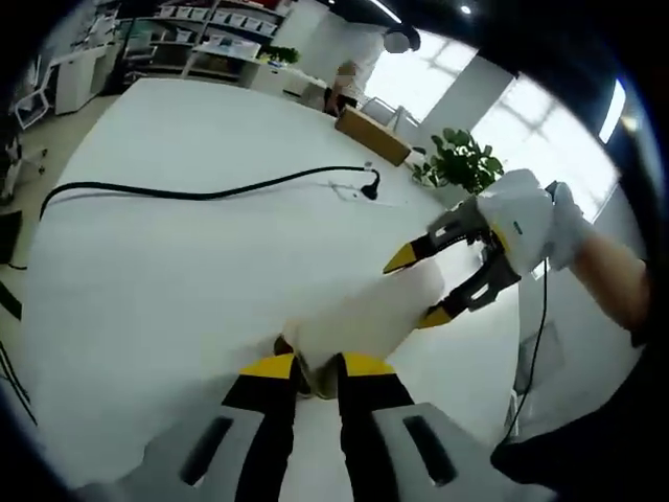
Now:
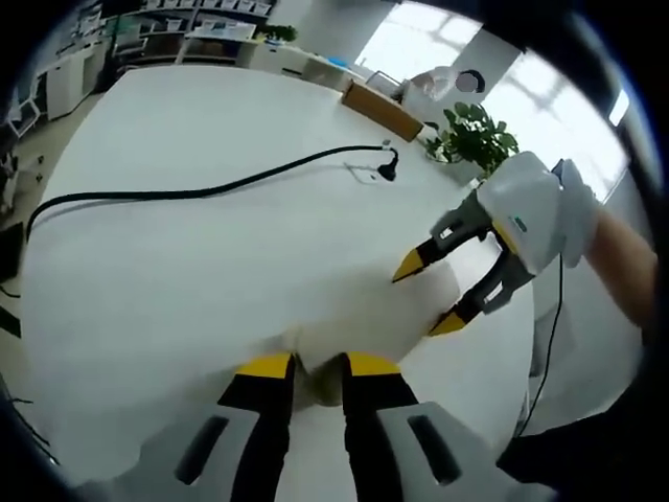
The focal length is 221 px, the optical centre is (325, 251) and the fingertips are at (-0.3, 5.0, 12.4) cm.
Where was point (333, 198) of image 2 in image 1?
[317, 211]
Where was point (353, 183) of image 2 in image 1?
[337, 200]
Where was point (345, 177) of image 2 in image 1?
[329, 194]
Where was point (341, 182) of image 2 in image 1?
[325, 198]
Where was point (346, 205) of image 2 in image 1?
[328, 218]
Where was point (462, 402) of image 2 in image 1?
[452, 401]
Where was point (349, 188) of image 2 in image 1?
[333, 204]
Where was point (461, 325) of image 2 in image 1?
[447, 320]
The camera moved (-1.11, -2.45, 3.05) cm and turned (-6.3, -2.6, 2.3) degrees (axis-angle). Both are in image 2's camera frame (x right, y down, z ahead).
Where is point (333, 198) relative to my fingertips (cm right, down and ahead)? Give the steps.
Same point in image 1: (317, 211)
Lens distortion: too large to triangulate
Depth by eye ~ 27.6 cm
Right of the camera ~ 1.0 cm
Down from the camera ~ -6.8 cm
From the fingertips = (right, down, depth) - fingertips = (1.0, -6.8, 27.6) - (-0.3, 5.0, 12.4) = (1.3, -11.8, 15.2) cm
If I closed now, would that point be between the fingertips? no
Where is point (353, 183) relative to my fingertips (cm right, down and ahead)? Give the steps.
Same point in image 1: (337, 200)
Lens distortion: too large to triangulate
Depth by eye ~ 32.0 cm
Right of the camera ~ 4.2 cm
Down from the camera ~ -10.3 cm
From the fingertips = (right, down, depth) - fingertips = (4.2, -10.3, 32.0) - (-0.3, 5.0, 12.4) = (4.5, -15.3, 19.6) cm
If I closed now, would that point be between the fingertips? no
